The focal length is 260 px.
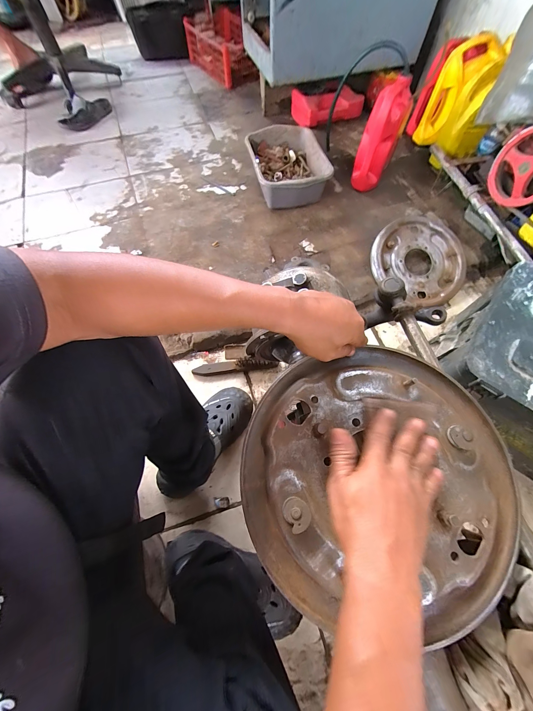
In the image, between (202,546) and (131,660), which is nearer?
(131,660)

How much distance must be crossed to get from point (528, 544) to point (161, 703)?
39.0 cm

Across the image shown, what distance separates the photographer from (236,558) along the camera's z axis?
1.433 ft

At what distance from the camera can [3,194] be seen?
905 millimetres

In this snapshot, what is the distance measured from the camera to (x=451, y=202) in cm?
92.8

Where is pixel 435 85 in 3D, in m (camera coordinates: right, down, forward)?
(0.564, -0.897, 0.885)

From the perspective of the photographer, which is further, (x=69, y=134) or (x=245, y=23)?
(x=69, y=134)

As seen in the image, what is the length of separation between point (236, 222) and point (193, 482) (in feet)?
2.783

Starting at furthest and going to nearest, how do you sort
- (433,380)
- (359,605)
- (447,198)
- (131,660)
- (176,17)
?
1. (176,17)
2. (447,198)
3. (433,380)
4. (131,660)
5. (359,605)

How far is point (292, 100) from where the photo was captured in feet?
3.390

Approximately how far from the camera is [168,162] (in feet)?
3.461

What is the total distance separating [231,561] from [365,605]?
12.85 inches

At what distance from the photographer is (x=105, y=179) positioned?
102.9 cm

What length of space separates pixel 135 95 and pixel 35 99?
0.385m

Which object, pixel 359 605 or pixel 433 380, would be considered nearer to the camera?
pixel 359 605

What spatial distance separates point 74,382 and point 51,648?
21.3cm

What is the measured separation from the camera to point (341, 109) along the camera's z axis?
102.2 cm

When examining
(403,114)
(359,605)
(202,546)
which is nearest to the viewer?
(359,605)

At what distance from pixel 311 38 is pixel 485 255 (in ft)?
2.841

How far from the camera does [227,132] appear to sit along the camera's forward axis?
3.700 feet

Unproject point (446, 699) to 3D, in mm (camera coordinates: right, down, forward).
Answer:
(167, 320, 236)

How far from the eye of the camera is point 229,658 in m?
0.276

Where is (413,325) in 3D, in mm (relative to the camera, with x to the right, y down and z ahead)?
(223, -45, 396)
